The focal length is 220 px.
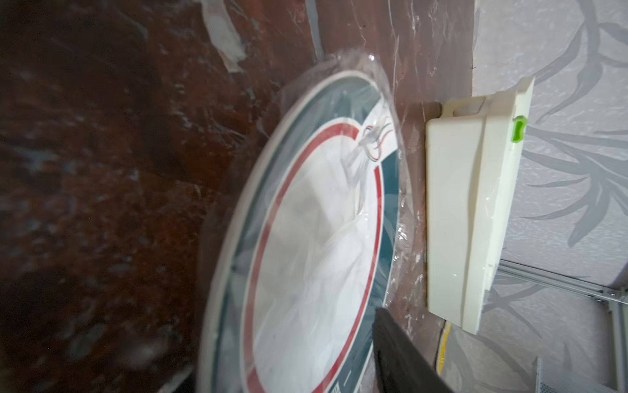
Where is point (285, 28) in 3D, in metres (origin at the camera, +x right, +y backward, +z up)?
(-0.012, -0.096, 0.068)

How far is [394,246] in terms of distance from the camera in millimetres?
218

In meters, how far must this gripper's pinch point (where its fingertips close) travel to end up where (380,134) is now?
0.120

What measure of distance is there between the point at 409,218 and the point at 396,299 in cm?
9.5

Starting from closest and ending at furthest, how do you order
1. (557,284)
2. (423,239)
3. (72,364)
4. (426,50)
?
(72,364) → (426,50) → (423,239) → (557,284)

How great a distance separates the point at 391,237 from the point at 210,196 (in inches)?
6.78

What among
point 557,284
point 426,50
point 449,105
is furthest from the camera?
point 557,284

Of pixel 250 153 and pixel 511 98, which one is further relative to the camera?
pixel 511 98

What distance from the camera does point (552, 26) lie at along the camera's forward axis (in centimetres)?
35.8

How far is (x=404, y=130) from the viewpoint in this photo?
0.214 metres

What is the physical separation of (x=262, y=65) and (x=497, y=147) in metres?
0.241

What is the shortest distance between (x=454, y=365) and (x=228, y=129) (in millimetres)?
940

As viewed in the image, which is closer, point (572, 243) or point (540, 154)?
point (540, 154)

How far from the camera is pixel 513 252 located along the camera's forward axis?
0.751 m

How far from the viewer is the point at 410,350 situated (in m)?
0.070

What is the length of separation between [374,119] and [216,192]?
111mm

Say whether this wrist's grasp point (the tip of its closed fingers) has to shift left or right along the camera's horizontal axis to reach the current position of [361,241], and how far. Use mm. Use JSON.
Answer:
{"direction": "right", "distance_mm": 35}

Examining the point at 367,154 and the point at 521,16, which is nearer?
the point at 367,154

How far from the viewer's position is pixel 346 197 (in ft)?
0.441

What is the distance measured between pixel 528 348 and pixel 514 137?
31.05 inches

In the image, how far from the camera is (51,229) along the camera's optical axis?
0.175 ft

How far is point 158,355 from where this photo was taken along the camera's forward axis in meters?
0.075

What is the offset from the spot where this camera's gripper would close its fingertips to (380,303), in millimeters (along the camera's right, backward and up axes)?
(62, -107, -42)

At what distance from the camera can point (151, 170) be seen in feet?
0.219

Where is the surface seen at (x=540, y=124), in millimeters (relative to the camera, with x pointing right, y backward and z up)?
(479, -459, 140)

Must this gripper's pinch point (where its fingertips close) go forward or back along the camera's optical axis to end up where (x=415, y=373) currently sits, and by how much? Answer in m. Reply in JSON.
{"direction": "back", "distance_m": 0.034}

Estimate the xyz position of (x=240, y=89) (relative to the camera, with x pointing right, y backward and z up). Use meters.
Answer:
(-0.028, -0.084, 0.038)
